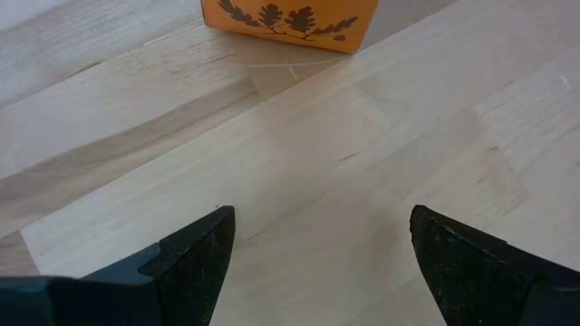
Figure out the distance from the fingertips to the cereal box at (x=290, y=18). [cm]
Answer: Around 7.8cm
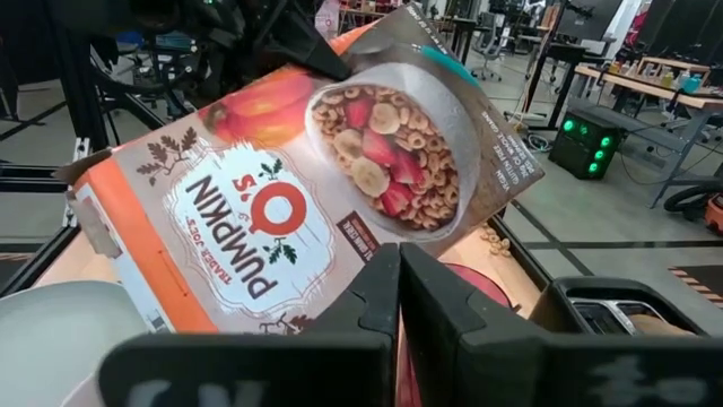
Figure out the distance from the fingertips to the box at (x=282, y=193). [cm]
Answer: Around 18.2cm
